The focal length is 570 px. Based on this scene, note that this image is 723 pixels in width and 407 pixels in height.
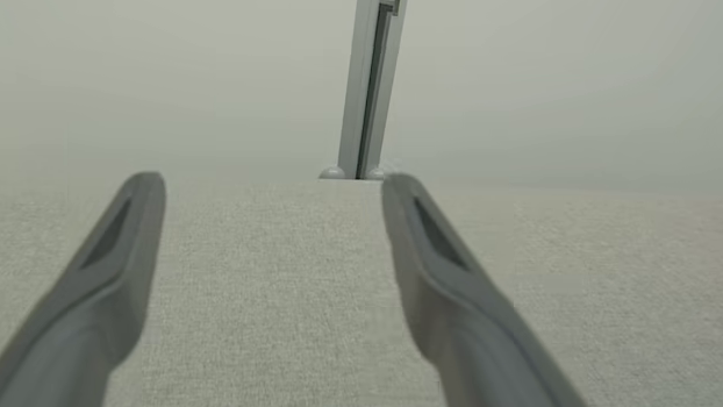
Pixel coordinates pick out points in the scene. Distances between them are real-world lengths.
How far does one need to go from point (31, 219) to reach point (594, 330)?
383 millimetres

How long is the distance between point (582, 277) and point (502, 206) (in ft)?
0.372

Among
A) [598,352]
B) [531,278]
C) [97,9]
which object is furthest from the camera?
[97,9]

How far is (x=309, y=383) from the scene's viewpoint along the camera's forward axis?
0.959 feet

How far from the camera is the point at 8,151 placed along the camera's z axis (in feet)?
2.416

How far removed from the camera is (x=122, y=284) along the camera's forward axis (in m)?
0.078

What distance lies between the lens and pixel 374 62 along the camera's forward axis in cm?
80.4

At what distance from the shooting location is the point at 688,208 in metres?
0.571

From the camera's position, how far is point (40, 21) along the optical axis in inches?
26.15

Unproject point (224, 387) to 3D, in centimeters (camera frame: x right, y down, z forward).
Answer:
(-6.7, 9.0, 28.1)

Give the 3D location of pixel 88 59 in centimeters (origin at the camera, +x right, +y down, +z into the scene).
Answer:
(-35.9, -18.9, 70.0)

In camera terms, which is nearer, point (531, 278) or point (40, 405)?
point (40, 405)

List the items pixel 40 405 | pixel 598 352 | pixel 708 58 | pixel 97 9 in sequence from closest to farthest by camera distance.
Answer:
pixel 40 405, pixel 598 352, pixel 97 9, pixel 708 58

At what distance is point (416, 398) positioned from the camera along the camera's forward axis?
0.294 m

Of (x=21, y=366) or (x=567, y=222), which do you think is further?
(x=567, y=222)

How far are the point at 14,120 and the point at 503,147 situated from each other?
0.709 m

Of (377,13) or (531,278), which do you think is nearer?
(531,278)

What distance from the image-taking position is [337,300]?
0.351 metres

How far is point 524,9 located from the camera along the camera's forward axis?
79.5 centimetres

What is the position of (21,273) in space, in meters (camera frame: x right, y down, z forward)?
(-0.210, 0.045, 0.333)

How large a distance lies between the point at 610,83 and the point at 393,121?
0.327m

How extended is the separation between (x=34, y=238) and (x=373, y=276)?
0.232m

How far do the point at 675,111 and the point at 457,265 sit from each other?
0.962m
